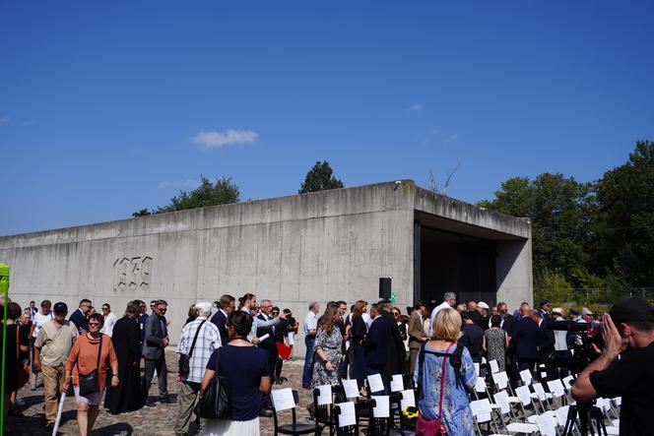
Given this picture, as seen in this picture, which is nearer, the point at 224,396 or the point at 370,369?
the point at 224,396

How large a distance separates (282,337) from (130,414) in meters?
3.58

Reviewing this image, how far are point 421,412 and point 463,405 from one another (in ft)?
1.20

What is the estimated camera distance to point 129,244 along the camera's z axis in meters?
22.7

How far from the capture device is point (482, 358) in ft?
34.0

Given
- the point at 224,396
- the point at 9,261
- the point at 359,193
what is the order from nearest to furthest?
the point at 224,396, the point at 359,193, the point at 9,261

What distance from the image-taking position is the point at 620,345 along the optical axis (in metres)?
2.62

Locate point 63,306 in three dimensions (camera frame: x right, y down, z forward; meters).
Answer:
(-3.65, 1.23, 7.75)

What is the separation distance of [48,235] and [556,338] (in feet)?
77.7

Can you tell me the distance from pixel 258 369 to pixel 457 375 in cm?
162

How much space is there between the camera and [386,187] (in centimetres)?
1531

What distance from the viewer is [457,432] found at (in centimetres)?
448

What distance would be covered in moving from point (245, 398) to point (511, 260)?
65.2ft

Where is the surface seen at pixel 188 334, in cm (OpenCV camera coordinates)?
(-169, 142, 682)

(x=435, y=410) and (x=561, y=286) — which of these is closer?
(x=435, y=410)

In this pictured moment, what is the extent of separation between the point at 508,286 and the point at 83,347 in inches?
745

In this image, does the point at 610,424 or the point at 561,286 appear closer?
the point at 610,424

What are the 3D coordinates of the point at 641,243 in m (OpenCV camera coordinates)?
(25.33, 2.06, 44.97)

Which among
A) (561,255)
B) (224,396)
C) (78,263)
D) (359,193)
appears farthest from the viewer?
(561,255)

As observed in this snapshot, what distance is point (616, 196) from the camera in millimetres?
49188

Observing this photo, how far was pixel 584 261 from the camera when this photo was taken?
180 ft

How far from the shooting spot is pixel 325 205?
655 inches

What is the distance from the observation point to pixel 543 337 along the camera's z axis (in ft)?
35.2
